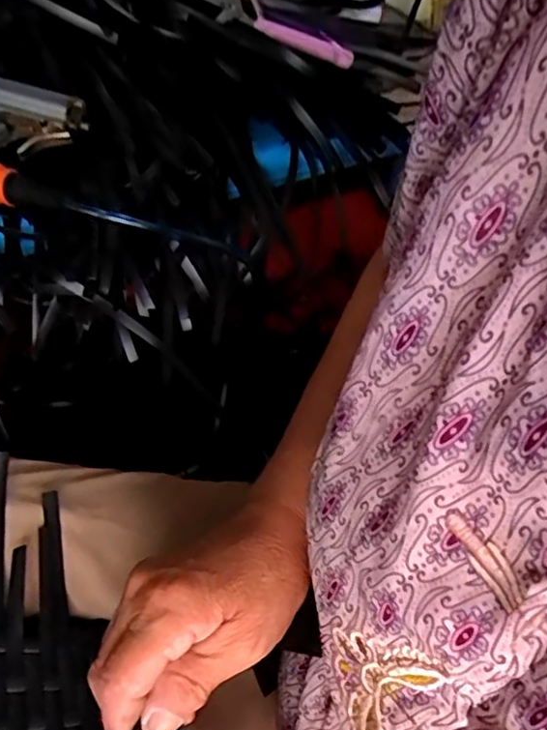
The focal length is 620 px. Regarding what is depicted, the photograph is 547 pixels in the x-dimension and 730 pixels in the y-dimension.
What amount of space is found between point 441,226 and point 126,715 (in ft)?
0.732

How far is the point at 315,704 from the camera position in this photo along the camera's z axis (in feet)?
0.928

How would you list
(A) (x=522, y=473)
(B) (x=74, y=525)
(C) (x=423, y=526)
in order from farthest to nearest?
1. (B) (x=74, y=525)
2. (C) (x=423, y=526)
3. (A) (x=522, y=473)

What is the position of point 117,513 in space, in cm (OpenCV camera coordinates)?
(-9.6, 9.3, 36.3)

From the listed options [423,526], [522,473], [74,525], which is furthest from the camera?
[74,525]

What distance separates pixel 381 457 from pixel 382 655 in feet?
0.246

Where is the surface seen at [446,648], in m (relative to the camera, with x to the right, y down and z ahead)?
(0.056, 0.092, 0.185)

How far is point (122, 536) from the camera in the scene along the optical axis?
352mm

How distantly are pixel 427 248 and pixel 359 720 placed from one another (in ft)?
0.574

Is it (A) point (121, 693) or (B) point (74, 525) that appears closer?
(A) point (121, 693)

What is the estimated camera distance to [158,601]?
0.796ft

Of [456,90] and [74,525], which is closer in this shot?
[456,90]

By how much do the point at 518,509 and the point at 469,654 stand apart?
49 mm

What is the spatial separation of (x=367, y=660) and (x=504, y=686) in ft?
0.187

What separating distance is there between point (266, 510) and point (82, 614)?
0.134 metres

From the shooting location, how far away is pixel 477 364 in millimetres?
198

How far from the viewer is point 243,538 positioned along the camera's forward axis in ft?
0.934

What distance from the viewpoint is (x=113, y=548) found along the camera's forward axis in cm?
34.3

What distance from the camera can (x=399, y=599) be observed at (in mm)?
199

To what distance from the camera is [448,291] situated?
0.732 ft

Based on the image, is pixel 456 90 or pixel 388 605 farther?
pixel 456 90

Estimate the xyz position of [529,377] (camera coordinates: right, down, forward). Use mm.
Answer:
(72, 6, 182)

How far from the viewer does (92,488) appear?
0.371 m
